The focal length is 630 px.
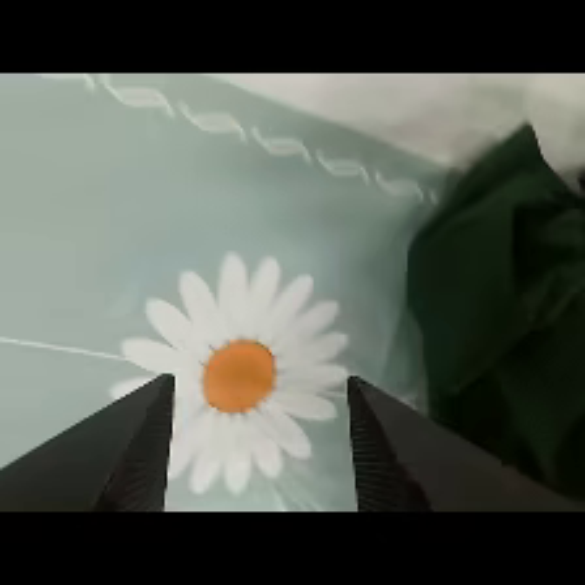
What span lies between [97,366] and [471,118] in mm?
227

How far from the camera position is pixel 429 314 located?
320 mm

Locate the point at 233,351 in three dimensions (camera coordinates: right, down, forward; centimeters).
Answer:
(-1.9, 2.3, 30.0)

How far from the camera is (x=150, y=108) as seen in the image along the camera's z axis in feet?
0.879

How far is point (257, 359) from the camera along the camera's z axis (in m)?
0.305

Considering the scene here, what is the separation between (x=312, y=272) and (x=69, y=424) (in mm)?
133

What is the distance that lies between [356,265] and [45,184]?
0.152 meters

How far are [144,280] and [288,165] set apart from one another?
3.39 inches

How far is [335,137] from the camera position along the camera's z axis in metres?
0.302

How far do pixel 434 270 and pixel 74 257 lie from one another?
17.3 cm

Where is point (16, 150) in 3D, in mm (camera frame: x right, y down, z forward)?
(-102, -61, 251)

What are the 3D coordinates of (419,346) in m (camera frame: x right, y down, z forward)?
(0.080, 0.024, 0.342)

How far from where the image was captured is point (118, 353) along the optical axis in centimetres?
27.9

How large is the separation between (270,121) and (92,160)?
82 mm

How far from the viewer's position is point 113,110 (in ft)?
0.861

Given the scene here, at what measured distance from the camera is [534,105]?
0.344 metres

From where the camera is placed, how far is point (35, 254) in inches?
10.20

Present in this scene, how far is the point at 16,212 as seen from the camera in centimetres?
25.4
